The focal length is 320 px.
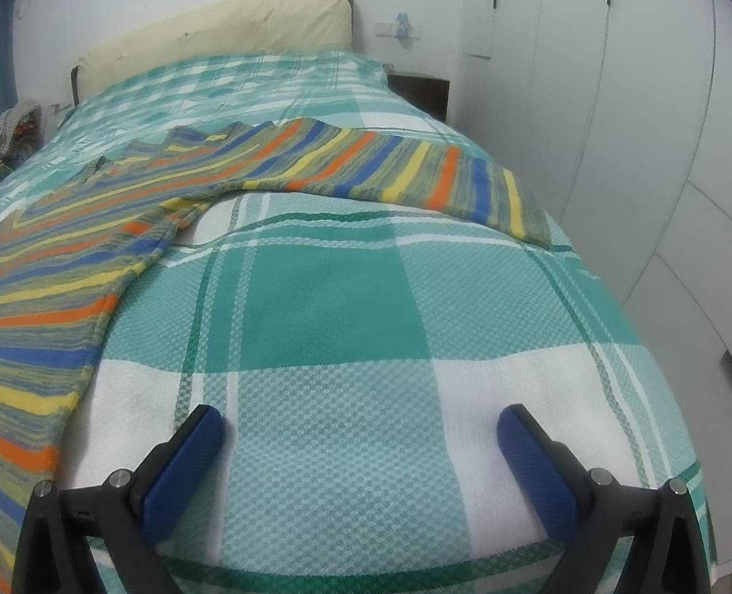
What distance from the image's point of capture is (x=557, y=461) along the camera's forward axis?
0.219 feet

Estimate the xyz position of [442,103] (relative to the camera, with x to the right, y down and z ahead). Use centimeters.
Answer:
(37.7, -96.0, 138.3)

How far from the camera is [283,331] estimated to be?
0.421 ft

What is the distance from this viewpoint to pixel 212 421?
0.089 meters

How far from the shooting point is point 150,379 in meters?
0.107

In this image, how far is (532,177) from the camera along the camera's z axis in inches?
43.28

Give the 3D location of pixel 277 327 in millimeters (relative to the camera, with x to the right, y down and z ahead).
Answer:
(-36, 12, 130)

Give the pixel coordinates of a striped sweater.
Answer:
(60, 279)

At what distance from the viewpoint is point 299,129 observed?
0.298 metres

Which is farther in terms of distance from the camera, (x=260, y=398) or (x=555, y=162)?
(x=555, y=162)

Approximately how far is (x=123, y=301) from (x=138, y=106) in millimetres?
1429

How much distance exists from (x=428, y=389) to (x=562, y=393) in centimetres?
5.6

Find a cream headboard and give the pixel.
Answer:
(228, 22)

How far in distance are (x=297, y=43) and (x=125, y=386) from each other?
1674 mm

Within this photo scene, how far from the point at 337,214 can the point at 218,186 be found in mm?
99

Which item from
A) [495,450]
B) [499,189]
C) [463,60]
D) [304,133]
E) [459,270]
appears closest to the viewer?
[495,450]

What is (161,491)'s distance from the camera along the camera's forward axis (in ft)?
0.186

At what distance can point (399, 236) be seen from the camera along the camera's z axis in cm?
17.7

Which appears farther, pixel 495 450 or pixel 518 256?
pixel 518 256
